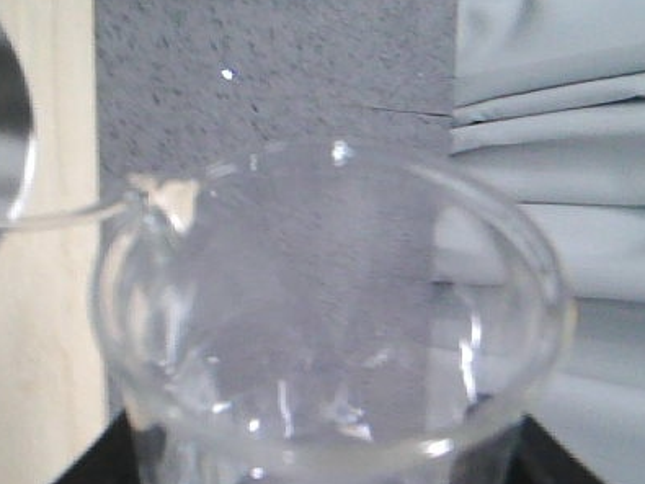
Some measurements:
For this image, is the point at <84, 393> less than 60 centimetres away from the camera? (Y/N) Y
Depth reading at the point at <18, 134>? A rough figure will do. approximately 13 centimetres
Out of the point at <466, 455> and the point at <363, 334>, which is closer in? the point at <466, 455>
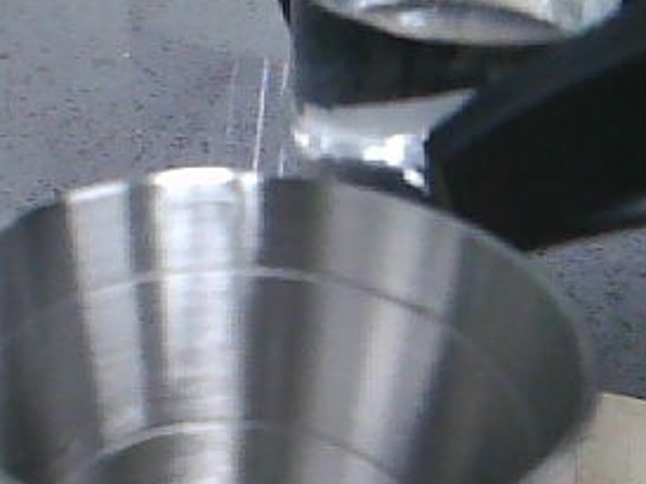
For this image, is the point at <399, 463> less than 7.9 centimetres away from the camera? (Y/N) N
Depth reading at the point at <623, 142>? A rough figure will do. approximately 15 centimetres
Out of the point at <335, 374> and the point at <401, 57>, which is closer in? the point at <335, 374>
